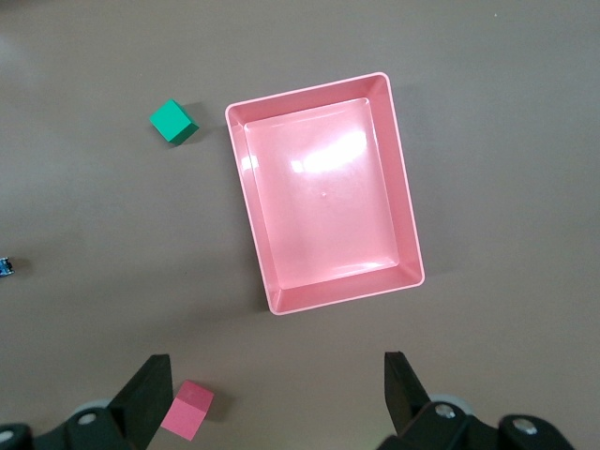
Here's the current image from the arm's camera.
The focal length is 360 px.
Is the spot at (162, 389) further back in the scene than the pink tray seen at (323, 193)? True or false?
false
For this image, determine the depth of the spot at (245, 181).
~55.5 centimetres
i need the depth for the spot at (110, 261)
~64.3 centimetres
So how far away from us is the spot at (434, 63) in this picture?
~60.6 centimetres
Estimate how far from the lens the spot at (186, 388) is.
~64.5 centimetres
